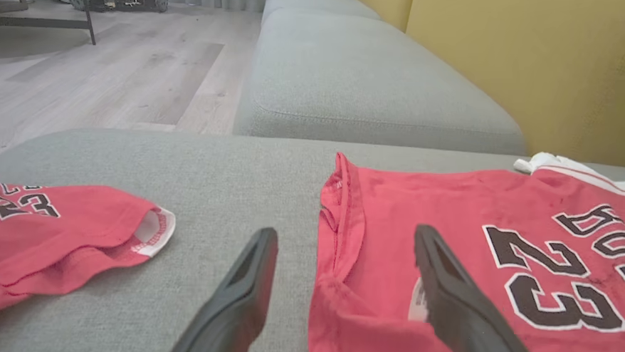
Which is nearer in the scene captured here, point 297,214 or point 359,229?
point 359,229

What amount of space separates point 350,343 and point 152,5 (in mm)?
3313

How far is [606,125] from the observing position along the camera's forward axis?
576 millimetres

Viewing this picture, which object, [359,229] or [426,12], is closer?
[359,229]

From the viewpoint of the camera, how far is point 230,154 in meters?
0.377

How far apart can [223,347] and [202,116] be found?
53.27 inches

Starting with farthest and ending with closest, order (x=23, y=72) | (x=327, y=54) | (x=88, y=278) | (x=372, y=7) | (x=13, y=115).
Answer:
(x=372, y=7) → (x=23, y=72) → (x=13, y=115) → (x=327, y=54) → (x=88, y=278)

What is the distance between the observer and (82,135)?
405 mm

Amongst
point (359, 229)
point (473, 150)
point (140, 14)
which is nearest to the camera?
point (359, 229)

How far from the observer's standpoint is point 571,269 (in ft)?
0.798

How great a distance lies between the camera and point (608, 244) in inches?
9.91

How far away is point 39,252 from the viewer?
0.211 meters

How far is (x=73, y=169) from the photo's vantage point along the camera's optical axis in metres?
0.327

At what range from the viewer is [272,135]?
597mm

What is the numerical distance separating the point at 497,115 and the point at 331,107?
0.347 metres

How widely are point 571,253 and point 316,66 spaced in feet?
1.932

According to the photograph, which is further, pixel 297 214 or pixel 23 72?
pixel 23 72

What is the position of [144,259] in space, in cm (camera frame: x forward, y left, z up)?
(22.7, 10.7, -5.3)

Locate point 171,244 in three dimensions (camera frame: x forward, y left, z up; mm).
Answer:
(246, 97, -47)

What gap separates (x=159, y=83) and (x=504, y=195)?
5.165ft

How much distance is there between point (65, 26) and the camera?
1.958 meters

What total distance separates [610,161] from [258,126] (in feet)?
2.158

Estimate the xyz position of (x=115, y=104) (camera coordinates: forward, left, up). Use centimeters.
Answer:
(135.0, 71.7, 25.9)
